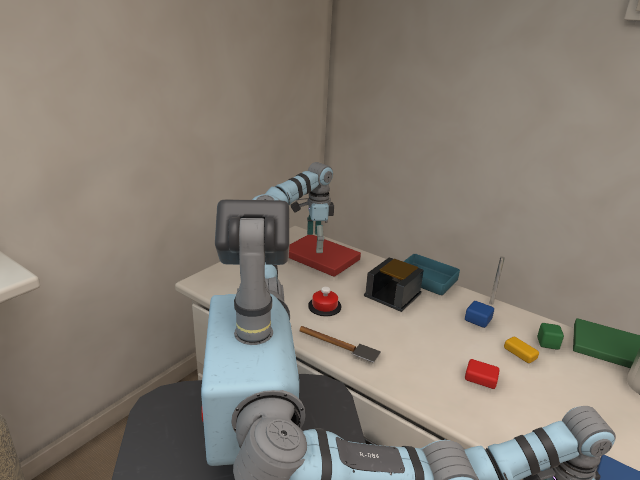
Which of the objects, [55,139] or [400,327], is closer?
[400,327]

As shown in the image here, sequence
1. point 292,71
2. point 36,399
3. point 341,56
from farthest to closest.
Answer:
point 341,56
point 292,71
point 36,399

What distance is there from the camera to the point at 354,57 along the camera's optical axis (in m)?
2.441

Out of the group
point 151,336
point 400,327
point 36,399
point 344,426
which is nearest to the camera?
point 344,426

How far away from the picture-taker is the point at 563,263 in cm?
215.8

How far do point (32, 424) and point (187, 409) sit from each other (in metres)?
1.126

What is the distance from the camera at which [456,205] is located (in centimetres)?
237.4

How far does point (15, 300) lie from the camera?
158.1 centimetres

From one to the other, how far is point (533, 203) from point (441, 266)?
2.379 feet

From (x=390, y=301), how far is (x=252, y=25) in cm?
131.4

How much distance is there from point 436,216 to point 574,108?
0.790 m

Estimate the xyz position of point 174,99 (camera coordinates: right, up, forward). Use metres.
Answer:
(-0.553, 0.534, 1.839)

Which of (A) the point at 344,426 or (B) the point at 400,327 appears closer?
(A) the point at 344,426

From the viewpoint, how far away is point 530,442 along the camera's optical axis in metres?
0.777

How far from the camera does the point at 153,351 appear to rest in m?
2.147

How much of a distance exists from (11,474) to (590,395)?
1.379 m

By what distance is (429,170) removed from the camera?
239.9 cm

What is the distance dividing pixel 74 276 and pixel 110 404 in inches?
25.41

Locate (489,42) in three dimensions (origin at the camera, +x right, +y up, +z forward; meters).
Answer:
(0.715, 0.833, 2.039)

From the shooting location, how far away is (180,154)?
1.940 metres

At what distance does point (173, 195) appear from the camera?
6.476 ft

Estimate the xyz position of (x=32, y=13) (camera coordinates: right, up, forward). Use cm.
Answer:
(-81.6, 64.3, 137.2)
